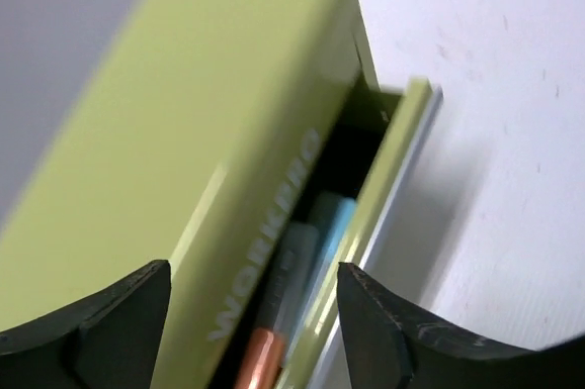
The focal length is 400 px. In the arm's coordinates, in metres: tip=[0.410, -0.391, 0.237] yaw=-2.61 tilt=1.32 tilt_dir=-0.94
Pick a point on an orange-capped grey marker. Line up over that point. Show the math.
Orange-capped grey marker: at (271, 322)
Spot straight below the gripper: (309, 311)
Gap right in the image ≈ -0.031 m
Gap up in the image ≈ 0.000 m
Image right, in the arm's axes = (cos(yaw), sin(yaw)) = (cos(-2.61), sin(-2.61)) = (-0.862, -0.507)
Image up, in the arm's axes = (-sin(yaw), cos(yaw)) = (0.507, -0.862)
Move = gap right × image right + gap up × image up = -0.031 × (-0.862, -0.507) + 0.000 × (0.507, -0.862) = (0.027, 0.016) m
New position = tip + move = (0.410, -0.391) + (0.027, 0.016) = (0.437, -0.375) m
Length of the move = √(0.027² + 0.016²) = 0.031 m
Lined up to begin with (within 0.02 m)? 0.031 ≥ 0.02, so no
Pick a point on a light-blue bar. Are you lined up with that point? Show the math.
Light-blue bar: at (333, 228)
Spot straight below the gripper: (309, 311)
Gap right in the image ≈ 0.009 m
Gap up in the image ≈ 0.062 m
Image right, in the arm's axes = (cos(yaw), sin(yaw)) = (cos(-2.61), sin(-2.61)) = (-0.862, -0.507)
Image up, in the arm's axes = (-sin(yaw), cos(yaw)) = (0.507, -0.862)
Move = gap right × image right + gap up × image up = 0.009 × (-0.862, -0.507) + 0.062 × (0.507, -0.862) = (0.024, -0.058) m
New position = tip + move = (0.410, -0.391) + (0.024, -0.058) = (0.434, -0.449) m
Length of the move = √(0.024² + (-0.058)²) = 0.063 m
Lined up (within 0.02 m)? 0.063 ≥ 0.02, so no
